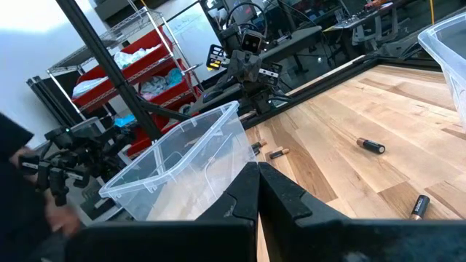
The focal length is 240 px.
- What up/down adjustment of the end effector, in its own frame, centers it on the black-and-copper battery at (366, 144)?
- Down 9.6 centimetres.
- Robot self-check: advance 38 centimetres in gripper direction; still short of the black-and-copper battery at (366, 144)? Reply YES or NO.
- NO.
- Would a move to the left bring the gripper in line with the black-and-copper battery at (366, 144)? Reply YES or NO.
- NO.
